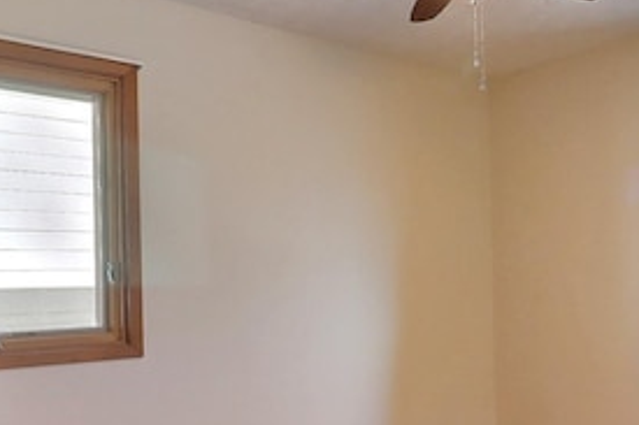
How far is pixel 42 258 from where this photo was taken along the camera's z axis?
3.12 m

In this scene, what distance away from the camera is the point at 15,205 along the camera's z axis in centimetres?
307

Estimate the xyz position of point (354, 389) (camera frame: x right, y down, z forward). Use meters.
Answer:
(0.20, 0.98, 3.85)

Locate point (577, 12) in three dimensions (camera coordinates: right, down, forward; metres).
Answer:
(1.26, -0.97, 3.43)

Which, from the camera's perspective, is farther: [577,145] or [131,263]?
[577,145]

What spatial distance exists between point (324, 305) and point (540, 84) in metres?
1.92

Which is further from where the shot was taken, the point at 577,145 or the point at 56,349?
the point at 577,145

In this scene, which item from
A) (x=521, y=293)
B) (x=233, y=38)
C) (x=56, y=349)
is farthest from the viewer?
(x=521, y=293)

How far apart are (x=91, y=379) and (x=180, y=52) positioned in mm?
1522

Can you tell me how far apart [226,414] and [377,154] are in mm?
1676

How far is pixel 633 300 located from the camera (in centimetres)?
371

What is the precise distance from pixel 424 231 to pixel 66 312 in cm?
206

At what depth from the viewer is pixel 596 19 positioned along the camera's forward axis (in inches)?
139

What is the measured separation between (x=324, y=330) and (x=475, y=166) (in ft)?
5.19

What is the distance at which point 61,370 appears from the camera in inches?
119

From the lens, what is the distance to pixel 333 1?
133 inches

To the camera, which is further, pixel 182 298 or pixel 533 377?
pixel 533 377

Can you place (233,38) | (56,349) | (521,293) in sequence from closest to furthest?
1. (56,349)
2. (233,38)
3. (521,293)

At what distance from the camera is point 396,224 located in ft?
13.6

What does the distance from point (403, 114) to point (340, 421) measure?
1.82 m

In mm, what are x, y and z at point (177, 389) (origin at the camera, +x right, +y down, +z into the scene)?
(-635, 817, 3287)

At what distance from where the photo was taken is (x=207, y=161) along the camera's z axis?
11.5 ft

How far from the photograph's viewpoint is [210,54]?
3.56 m
